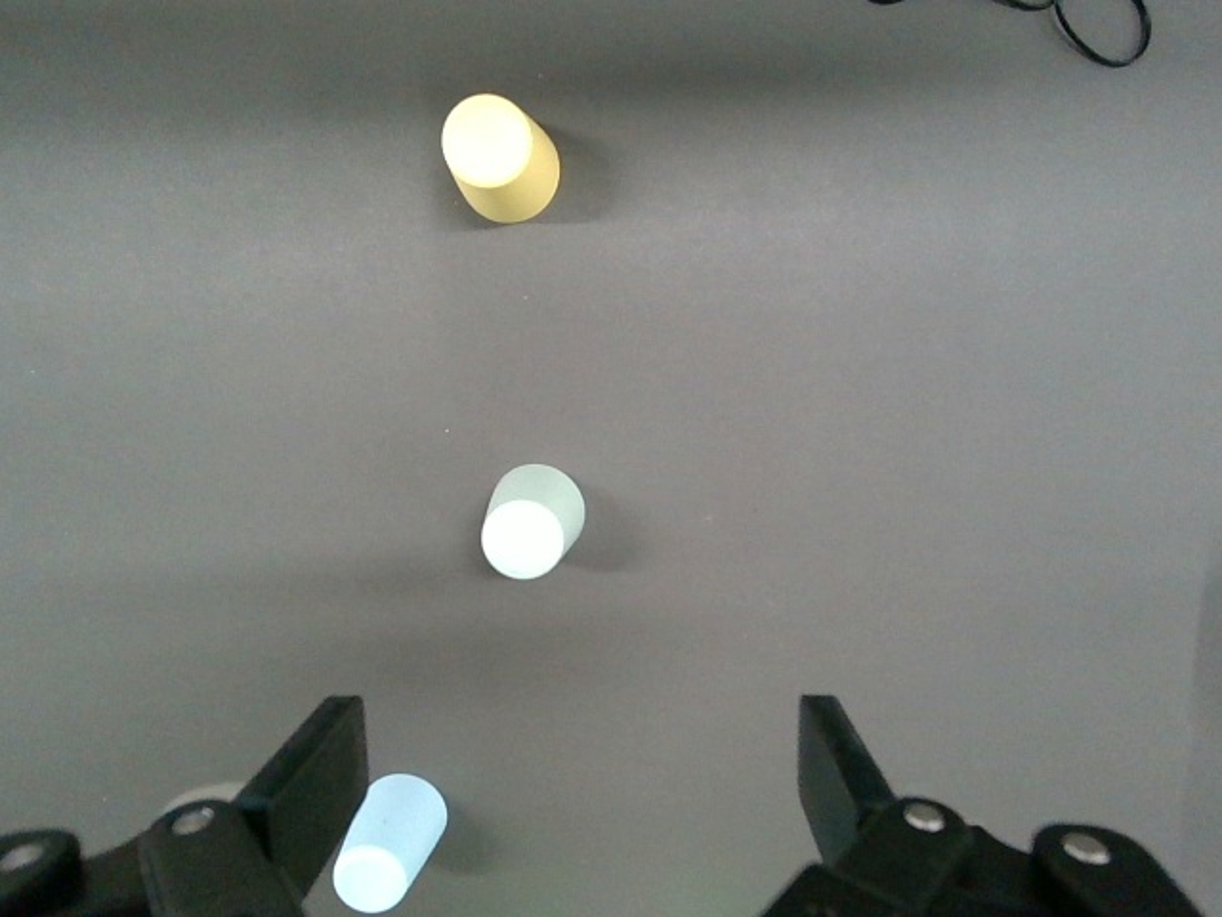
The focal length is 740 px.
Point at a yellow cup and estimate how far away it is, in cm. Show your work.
Pixel: (503, 159)
Edge pixels: (463, 194), (534, 122)
Apparent size = √((534 - 463)² + (194 - 122)²) = 101 px
Actual size ≈ 6.5 cm
Distance from the camera = focal length × actual size / apparent size = 740 × 6.5 / 101 = 47.6 cm
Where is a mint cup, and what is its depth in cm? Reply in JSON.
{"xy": [531, 520], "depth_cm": 50.2}
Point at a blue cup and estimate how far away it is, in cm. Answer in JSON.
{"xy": [390, 843], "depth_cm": 56.2}
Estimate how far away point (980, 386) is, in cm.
56.5
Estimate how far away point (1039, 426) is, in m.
0.57
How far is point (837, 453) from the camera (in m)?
0.58
